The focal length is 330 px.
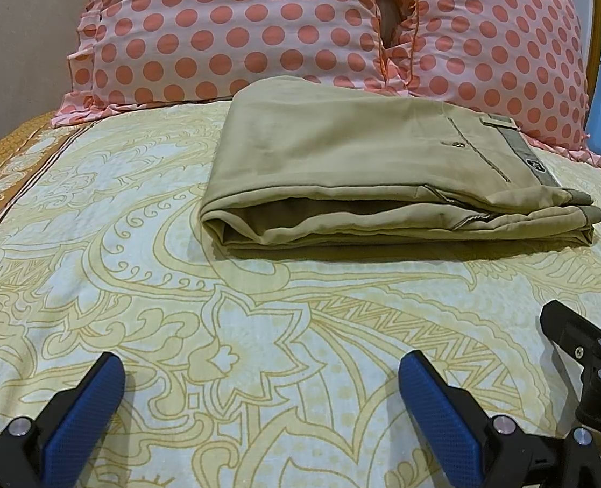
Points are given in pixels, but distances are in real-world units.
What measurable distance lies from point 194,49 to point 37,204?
0.27 metres

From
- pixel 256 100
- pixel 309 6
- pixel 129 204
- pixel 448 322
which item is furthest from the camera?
pixel 309 6

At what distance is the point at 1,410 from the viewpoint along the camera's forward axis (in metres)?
0.08

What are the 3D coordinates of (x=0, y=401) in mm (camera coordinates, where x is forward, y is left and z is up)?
(79, 118, -62)

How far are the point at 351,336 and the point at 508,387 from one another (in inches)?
2.87

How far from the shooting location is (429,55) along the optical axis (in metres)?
0.41

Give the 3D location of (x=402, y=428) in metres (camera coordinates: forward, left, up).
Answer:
(0.096, -0.036, -0.061)

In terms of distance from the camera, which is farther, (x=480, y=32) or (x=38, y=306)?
(x=480, y=32)

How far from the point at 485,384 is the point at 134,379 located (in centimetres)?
13.6

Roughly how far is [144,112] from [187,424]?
385 mm

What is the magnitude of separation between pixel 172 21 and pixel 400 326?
42.4 cm

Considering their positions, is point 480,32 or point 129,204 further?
point 480,32

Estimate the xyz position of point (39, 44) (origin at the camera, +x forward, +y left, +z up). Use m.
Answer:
(0.383, 0.461, 0.389)

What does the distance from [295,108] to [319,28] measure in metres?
0.24

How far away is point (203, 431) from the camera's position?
90mm

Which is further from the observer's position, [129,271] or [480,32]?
[480,32]

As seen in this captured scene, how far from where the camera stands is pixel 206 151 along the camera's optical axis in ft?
0.83

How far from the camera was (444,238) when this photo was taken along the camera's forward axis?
15.1cm

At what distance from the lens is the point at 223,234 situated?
0.15 m

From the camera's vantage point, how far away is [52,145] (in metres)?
0.29

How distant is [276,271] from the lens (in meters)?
0.15

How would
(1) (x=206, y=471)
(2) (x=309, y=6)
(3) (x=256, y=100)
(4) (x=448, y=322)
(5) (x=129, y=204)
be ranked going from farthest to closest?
(2) (x=309, y=6)
(3) (x=256, y=100)
(5) (x=129, y=204)
(4) (x=448, y=322)
(1) (x=206, y=471)

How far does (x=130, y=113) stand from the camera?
0.36 metres
